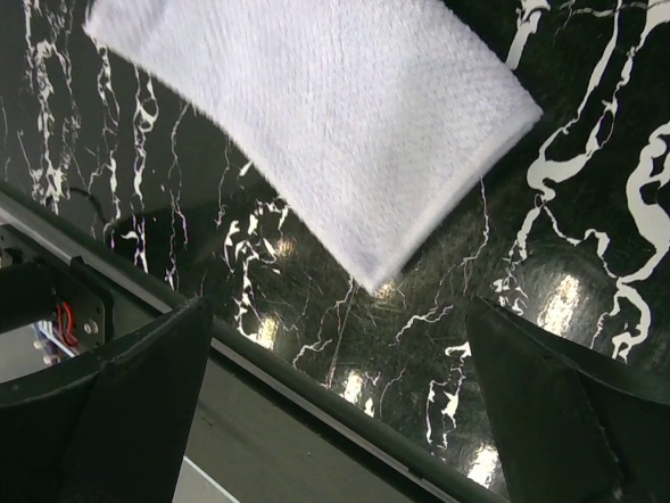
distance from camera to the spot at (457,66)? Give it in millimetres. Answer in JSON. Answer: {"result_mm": 196}
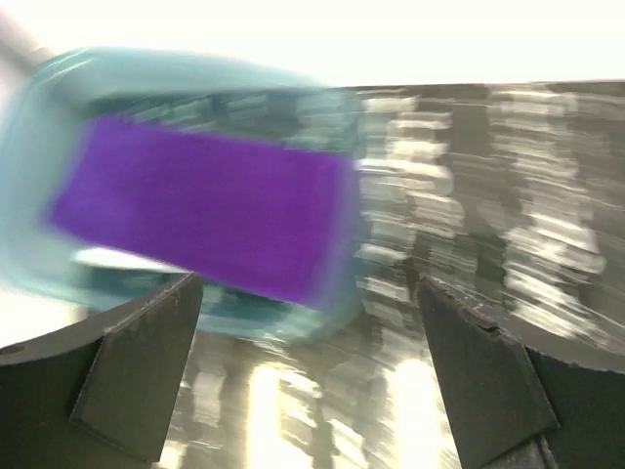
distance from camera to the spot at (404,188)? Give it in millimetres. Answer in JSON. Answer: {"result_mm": 413}
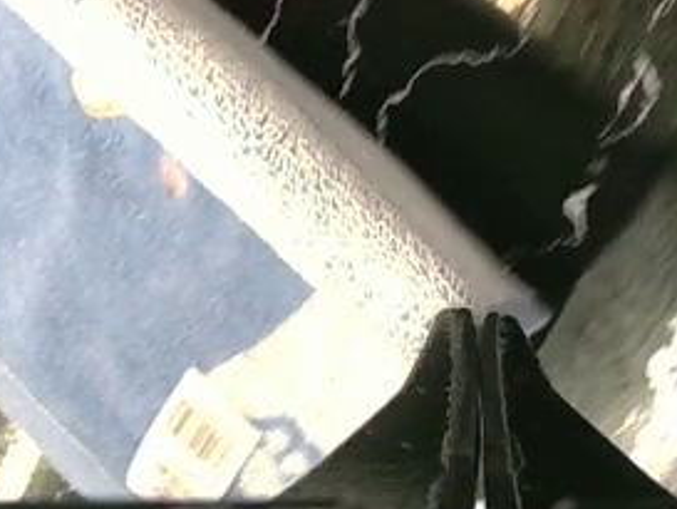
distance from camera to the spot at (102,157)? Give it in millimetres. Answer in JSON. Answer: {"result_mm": 300}
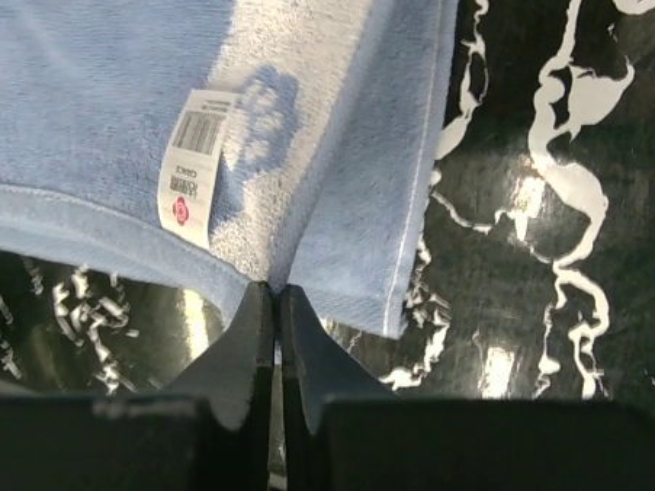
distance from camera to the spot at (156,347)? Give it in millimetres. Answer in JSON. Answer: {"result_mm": 280}
